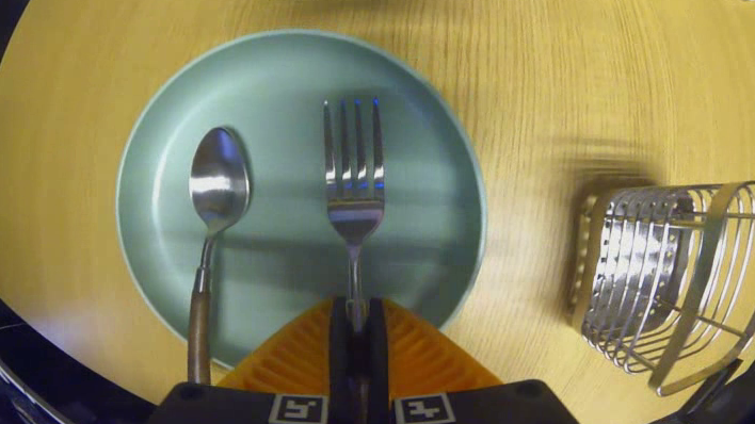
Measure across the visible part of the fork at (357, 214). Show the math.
Physical size ≈ 2.4 cm
Endpoints: (328, 216), (383, 214)
Apparent size = √((383 - 328)² + (216 - 214)²) = 55 px
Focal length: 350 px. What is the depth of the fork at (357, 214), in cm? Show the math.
Distance from the camera = focal length · physical size / apparent size = 350 · 2.4 / 55 = 15.3 cm
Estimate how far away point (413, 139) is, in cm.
17.6
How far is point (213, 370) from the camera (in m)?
0.19
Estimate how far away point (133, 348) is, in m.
0.20
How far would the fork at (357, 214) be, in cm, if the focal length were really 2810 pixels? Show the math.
Distance from the camera = focal length · physical size / apparent size = 2810 · 2.4 / 55 = 122.6 cm
